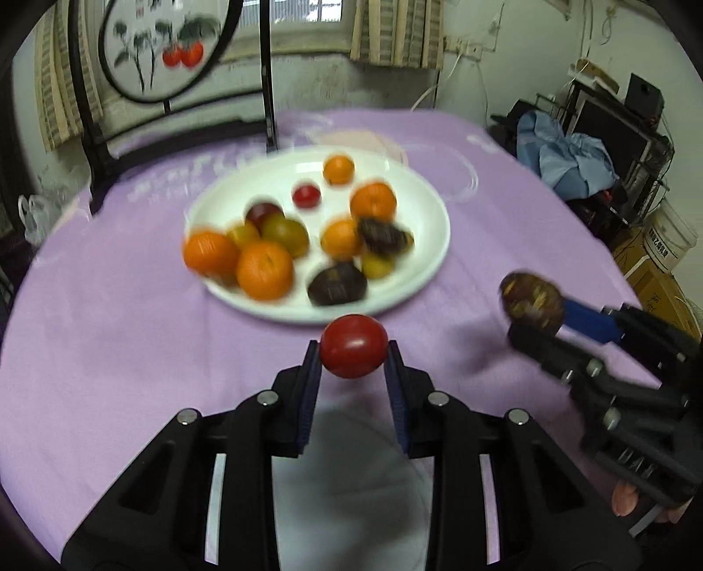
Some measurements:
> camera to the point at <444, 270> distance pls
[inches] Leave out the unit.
9.5
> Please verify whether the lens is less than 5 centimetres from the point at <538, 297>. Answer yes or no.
no
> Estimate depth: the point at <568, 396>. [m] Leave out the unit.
0.158
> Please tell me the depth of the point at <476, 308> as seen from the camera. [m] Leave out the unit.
0.215
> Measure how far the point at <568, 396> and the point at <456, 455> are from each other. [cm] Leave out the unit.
19.8
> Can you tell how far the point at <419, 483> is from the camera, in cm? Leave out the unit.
13.1
